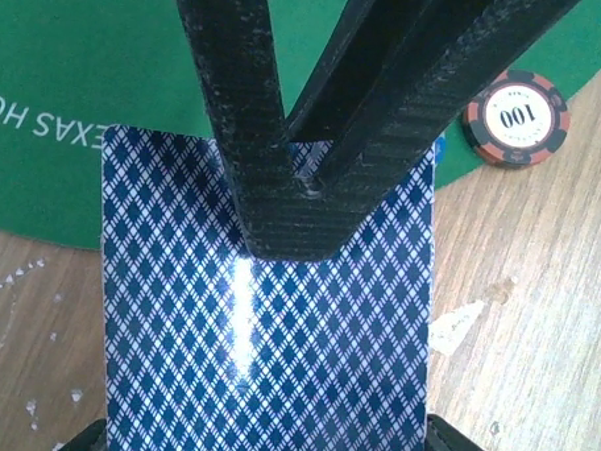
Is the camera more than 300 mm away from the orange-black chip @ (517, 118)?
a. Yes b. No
b
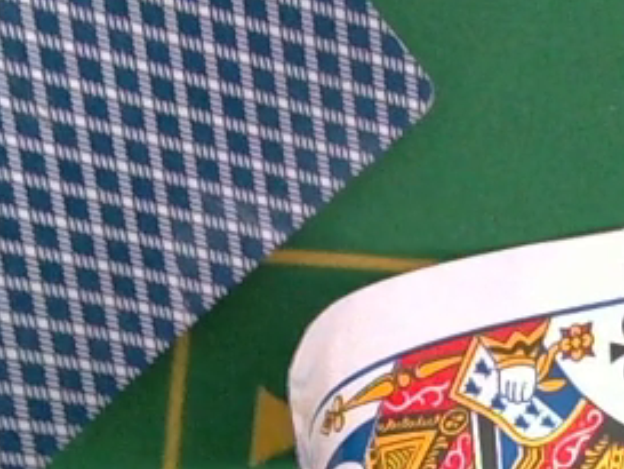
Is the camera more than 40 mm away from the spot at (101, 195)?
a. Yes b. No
a
